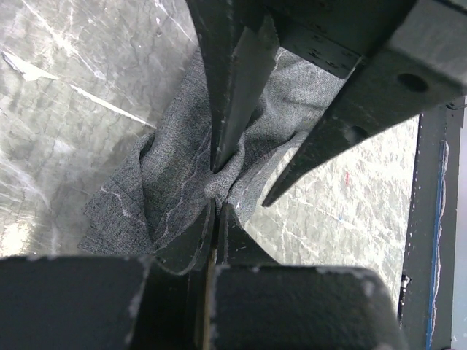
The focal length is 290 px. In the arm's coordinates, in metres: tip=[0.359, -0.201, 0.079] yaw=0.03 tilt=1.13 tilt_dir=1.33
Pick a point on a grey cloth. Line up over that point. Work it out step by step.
Grey cloth: pixel (153, 197)
Where the gripper would land: (187, 213)
Gap right in the image ≈ -0.023 m
Gap up in the image ≈ 0.010 m
Image right, in the arm's axes = (cos(yaw), sin(yaw)) = (cos(0.03), sin(0.03)) = (1.000, 0.030)
Image up, in the arm's axes = (-sin(yaw), cos(yaw)) = (-0.030, 1.000)
Move = gap right · image right + gap up · image up = -0.023 · (1.000, 0.030) + 0.010 · (-0.030, 1.000) = (-0.023, 0.009) m
New position = tip + move = (0.359, -0.201) + (-0.023, 0.009) = (0.336, -0.192) m
Length of the move = √((-0.023)² + 0.009²) = 0.025 m
Lined up already (within 0.02 m)? 0.025 ≥ 0.02, so no
